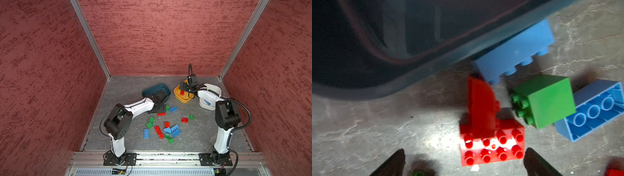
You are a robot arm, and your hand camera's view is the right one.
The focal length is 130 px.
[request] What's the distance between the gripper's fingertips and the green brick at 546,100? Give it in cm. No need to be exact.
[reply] 8 cm
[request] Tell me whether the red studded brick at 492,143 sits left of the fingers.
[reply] no
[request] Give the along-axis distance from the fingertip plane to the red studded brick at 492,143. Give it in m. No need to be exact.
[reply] 0.02 m
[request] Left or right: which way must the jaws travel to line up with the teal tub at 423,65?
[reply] left
